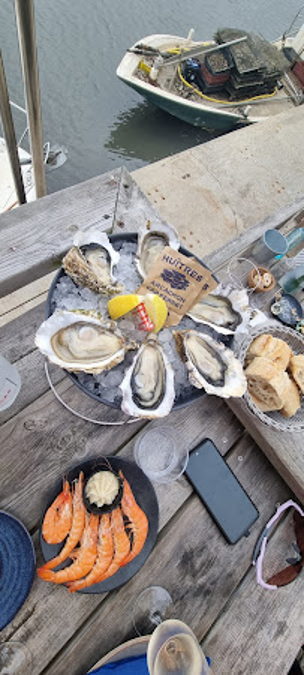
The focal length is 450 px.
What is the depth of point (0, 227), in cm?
81.4
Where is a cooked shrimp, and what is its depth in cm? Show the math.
Position in the image: (74, 528)
Endpoints: (41, 575), (83, 474)
Apparent size = √((83 − 41)² + (575 − 474)²) = 109 px
True size ≈ 15.7 cm
Distance from the camera = focal length × true size ÷ apparent size = 450 × 15.7 ÷ 109 = 64.8 cm
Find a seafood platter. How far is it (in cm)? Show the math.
Position in the image: (125, 341)
Endpoints: (56, 276), (243, 393)
Apparent size = √((243 − 56)² + (393 − 276)²) = 221 px
True size ≈ 33.4 cm
Distance from the camera = focal length × true size ÷ apparent size = 450 × 33.4 ÷ 221 = 68.0 cm
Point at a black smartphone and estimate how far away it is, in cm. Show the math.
Position in the image: (220, 491)
Endpoints: (196, 446), (243, 534)
Apparent size = √((243 − 196)² + (534 − 446)²) = 100 px
True size ≈ 16.9 cm
Distance from the camera = focal length × true size ÷ apparent size = 450 × 16.9 ÷ 100 = 76.0 cm
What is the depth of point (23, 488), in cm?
68.9
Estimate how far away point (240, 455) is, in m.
0.805
